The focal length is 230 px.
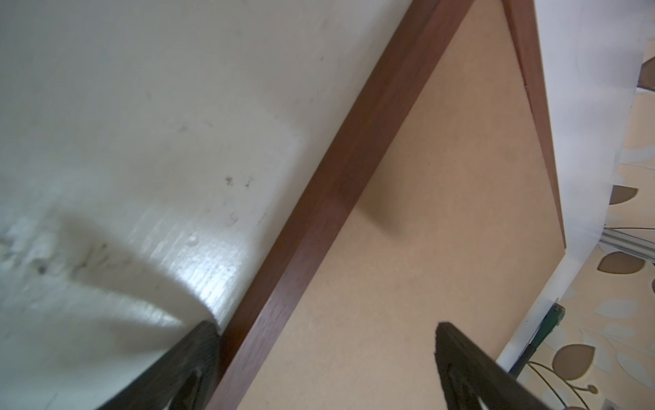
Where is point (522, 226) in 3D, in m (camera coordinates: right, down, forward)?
(0.195, 0.020, 0.227)

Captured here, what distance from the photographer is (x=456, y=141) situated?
0.129 meters

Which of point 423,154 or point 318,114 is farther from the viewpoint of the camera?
point 423,154

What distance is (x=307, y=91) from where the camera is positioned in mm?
83

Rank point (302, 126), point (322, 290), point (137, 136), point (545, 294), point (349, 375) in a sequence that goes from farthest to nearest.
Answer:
point (545, 294)
point (349, 375)
point (322, 290)
point (302, 126)
point (137, 136)

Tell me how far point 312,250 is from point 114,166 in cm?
6.9

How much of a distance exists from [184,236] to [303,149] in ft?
0.169

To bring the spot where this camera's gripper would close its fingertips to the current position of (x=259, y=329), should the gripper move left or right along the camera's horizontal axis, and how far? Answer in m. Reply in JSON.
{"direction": "left", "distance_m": 0.028}

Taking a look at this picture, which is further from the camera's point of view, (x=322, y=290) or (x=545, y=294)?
(x=545, y=294)

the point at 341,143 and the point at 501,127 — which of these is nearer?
the point at 341,143

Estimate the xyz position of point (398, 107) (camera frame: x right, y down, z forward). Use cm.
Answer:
(3.1, -3.9, 9.7)

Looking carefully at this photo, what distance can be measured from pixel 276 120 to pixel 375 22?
0.169 feet

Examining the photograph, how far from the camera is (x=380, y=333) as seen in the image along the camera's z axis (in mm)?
150

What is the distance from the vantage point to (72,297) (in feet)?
0.225

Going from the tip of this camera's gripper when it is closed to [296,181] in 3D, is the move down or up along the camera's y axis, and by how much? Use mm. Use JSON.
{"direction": "up", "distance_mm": 60}

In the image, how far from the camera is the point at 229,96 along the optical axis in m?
0.071

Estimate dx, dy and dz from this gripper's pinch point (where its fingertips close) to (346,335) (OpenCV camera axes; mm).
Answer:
(13, 20, 40)

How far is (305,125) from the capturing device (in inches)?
3.41

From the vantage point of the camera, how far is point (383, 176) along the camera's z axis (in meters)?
0.111

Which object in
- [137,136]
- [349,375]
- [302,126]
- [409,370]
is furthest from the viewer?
[409,370]

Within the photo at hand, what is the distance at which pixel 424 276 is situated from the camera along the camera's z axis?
156 mm

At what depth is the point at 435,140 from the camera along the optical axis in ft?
0.395

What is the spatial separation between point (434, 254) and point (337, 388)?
103mm

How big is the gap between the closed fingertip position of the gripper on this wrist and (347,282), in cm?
3.2

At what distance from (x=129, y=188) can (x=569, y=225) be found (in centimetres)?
54.2

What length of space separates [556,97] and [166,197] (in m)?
0.271

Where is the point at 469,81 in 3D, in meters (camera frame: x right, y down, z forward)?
(0.074, -0.060, 0.118)
